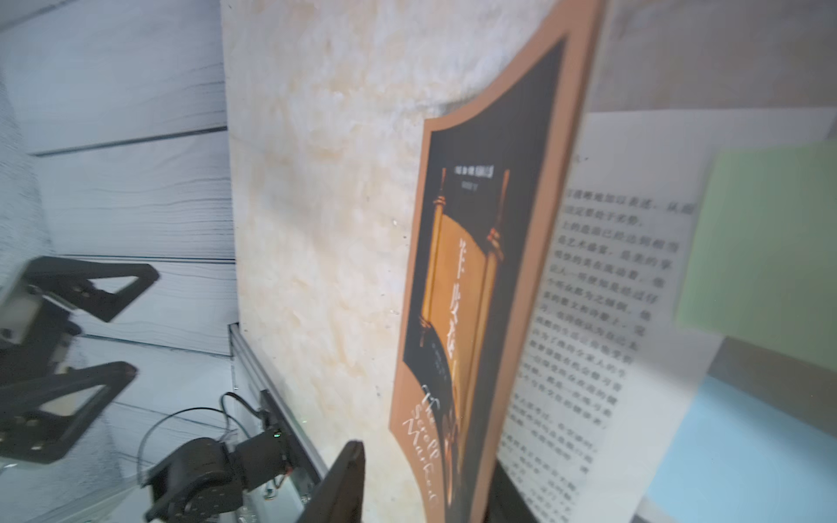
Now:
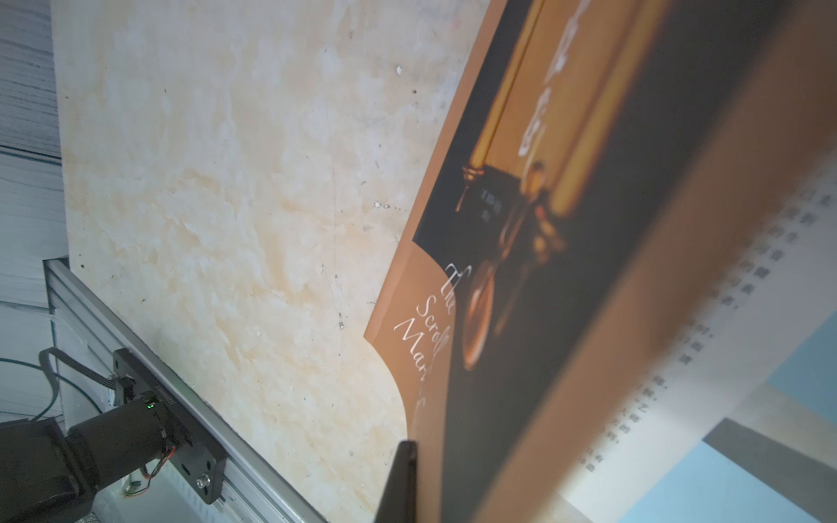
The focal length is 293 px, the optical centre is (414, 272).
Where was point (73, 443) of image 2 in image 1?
[235, 456]
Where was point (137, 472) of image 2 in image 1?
[270, 482]
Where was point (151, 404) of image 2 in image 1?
[277, 434]
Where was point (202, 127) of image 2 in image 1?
[298, 249]
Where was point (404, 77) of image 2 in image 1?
[397, 227]
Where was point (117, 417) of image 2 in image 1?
[257, 441]
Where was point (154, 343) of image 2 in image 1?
[280, 388]
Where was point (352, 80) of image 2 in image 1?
[370, 227]
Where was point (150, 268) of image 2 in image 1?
[276, 337]
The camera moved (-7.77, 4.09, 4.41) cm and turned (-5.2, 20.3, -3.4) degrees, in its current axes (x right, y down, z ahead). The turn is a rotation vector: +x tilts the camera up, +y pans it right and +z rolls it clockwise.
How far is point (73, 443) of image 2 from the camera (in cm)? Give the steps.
Match in image 1: (235, 456)
Lens distortion: small, but non-square pixels can throw off triangulation
Depth by eye ≈ 25.5 cm
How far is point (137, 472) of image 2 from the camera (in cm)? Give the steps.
Match in image 1: (270, 482)
Lens distortion: small, but non-square pixels can throw off triangulation
Depth by eye ≈ 30.4 cm
